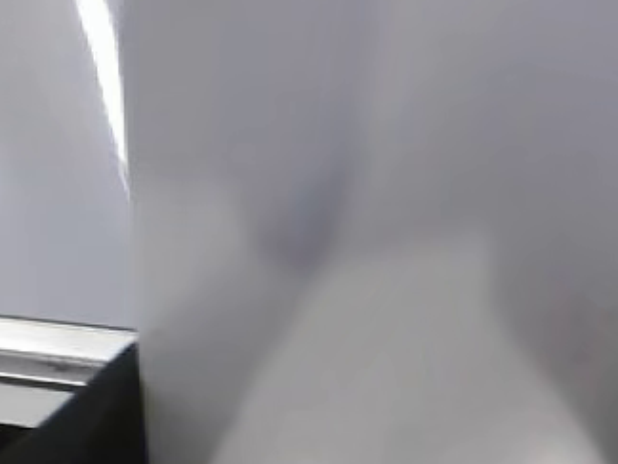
1. Tell which is farther away: the spot at pixel (44, 184) or the eraser at (424, 274). Tell me briefly.
The spot at pixel (44, 184) is more distant.
2. Would the spot at pixel (279, 48) be more than 20 cm from the camera in this shot?
No.
3. Can you tell how far the spot at pixel (510, 138) is from the camera? Tell me briefly.
Maybe 9.0 cm.
4. Camera-to-spot at pixel (353, 247) range? Tell me briefly.
It's roughly 9.5 cm from the lens.
5. What is the true 3D distance from the spot at pixel (41, 447) to the eraser at (424, 274)? Tell me briefly.
Somewhere around 4.0 cm.
6. Depth reading at the spot at pixel (216, 314)? Tell me briefly.
It's 9.9 cm away.
7. Checking: how far is the spot at pixel (220, 239) from my camera right now? Tell me briefly.
Roughly 9.6 cm from the viewpoint.
